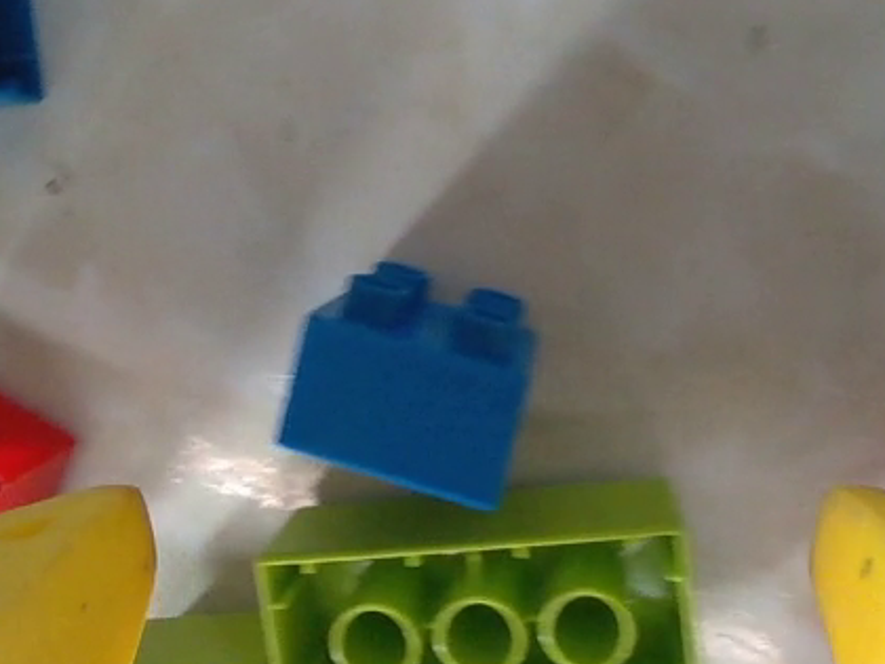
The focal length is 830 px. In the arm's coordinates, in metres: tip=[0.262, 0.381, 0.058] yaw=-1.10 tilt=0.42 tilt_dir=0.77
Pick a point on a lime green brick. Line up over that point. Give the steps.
Lime green brick: pixel (479, 618)
Spot straight below the gripper: (500, 471)
Gap right in the picture ≈ -0.005 m
Gap up in the picture ≈ -0.030 m
Picture right, in the arm's axes = (cos(yaw), sin(yaw)) = (cos(-1.10), sin(-1.10)) = (0.454, -0.891)
Picture up, in the arm's axes = (-sin(yaw), cos(yaw)) = (0.891, 0.454)
Move = gap right * picture right + gap up * picture up = -0.005 * (0.454, -0.891) + (-0.030) * (0.891, 0.454) = (-0.029, -0.009) m
New position = tip + move = (0.262, 0.381) + (-0.029, -0.009) = (0.233, 0.372) m
Distance to move = sqrt((-0.029)^2 + (-0.009)^2) = 0.030 m
Lined up before moving (within 0.02 m)? 0.030 >= 0.02, so no
